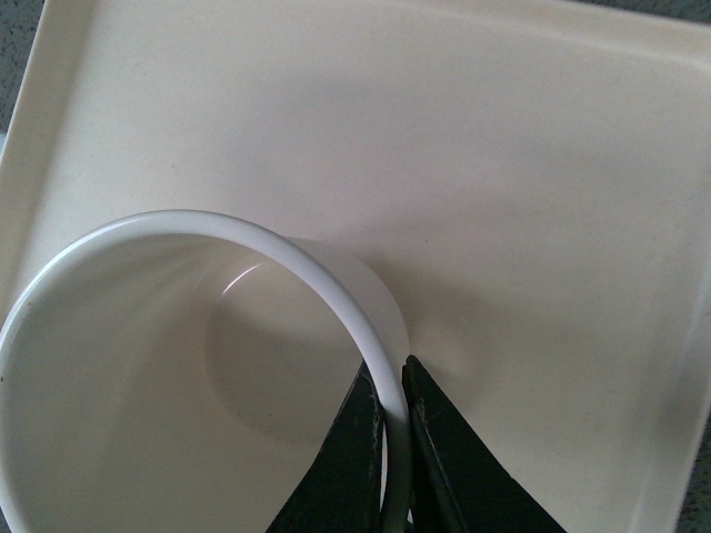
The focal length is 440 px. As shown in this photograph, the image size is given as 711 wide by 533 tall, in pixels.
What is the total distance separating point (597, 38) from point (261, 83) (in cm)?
14.0

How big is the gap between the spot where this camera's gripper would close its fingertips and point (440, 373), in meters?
0.08

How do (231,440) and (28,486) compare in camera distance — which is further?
(231,440)

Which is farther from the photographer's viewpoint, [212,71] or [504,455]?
[212,71]

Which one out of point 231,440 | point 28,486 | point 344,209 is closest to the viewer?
point 28,486

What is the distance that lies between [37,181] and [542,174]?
227 millimetres

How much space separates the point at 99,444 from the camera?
11.9cm

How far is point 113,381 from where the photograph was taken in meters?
0.13

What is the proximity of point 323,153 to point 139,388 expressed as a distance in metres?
0.12

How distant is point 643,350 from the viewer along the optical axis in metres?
0.17

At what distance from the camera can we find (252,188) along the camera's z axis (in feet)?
0.63

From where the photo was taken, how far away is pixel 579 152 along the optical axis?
17.5 centimetres

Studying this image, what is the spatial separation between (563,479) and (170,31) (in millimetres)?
255

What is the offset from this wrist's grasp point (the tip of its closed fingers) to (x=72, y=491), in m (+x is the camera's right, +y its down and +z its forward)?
(-0.076, 0.031, 0.005)

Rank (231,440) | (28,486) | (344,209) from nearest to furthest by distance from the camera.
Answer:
(28,486) < (231,440) < (344,209)

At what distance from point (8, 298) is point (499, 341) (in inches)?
8.76

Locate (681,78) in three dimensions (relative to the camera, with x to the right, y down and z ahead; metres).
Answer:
(0.128, -0.076, 0.172)

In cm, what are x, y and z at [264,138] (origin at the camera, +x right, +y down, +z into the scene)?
(-4.0, -5.8, 19.3)

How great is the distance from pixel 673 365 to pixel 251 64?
0.21 m

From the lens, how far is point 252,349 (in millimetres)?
180

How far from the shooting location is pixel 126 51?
0.21 meters

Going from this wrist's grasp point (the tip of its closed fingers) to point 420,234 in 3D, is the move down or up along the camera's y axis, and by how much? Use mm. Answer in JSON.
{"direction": "up", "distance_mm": 38}

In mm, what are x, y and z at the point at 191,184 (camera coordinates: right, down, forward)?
(-73, -39, 197)

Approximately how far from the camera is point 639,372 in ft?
0.55

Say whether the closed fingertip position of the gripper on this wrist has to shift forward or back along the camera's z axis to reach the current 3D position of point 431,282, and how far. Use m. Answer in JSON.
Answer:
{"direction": "forward", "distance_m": 0.080}

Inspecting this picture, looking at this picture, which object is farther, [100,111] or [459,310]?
[100,111]

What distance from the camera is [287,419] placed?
0.583 ft
